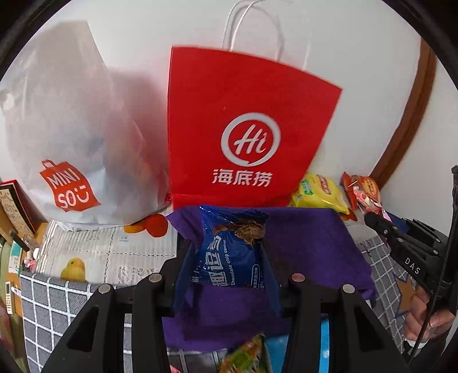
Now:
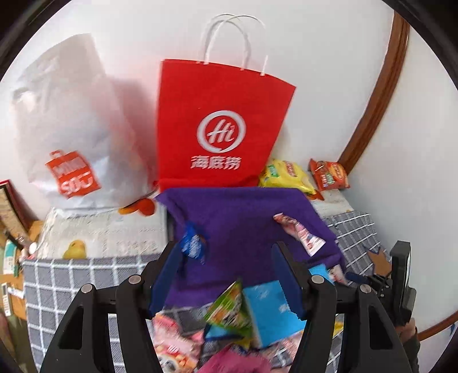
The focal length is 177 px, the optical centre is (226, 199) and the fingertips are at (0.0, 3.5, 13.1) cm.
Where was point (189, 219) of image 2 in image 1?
[204, 244]
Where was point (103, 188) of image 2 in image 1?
[102, 205]
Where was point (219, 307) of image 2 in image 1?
[233, 366]
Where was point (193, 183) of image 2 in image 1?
[213, 201]
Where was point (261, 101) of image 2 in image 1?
[301, 104]
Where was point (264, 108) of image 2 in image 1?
[304, 113]
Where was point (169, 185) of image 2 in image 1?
[183, 202]
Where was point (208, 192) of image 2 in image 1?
[229, 212]
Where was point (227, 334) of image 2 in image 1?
out of view
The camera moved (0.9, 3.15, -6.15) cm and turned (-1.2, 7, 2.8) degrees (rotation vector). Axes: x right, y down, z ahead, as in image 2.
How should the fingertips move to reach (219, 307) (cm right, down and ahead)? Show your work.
Match in image 1: (233, 366)
Lens distortion: too large to triangulate
Depth ≈ 17.1 cm
Right of the camera ≈ -0.7 cm
Down from the camera ≈ 12.0 cm
Offset = (right, down, depth) − fingertips = (-0.7, 12.0, 17.1) − (0.0, 3.5, 13.1) = (-0.7, 8.5, 4.0) cm
If I closed now, would that point be between the fingertips? no
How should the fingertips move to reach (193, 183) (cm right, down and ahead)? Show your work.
Match in image 1: (213, 201)
Lens distortion: too large to triangulate
Depth ≈ 36.0 cm
Right of the camera = (x − centre x) × depth / focal length = (193 − 226) × 36.0 / 177 = -6.7 cm
Down from the camera = (y − centre y) × depth / focal length = (183 − 199) × 36.0 / 177 = -3.3 cm
Offset = (right, down, depth) − fingertips = (-6.7, -3.3, 36.0) − (0.0, 3.5, 13.1) = (-6.7, -6.8, 22.9) cm
If I closed now, would that point be between the fingertips? no
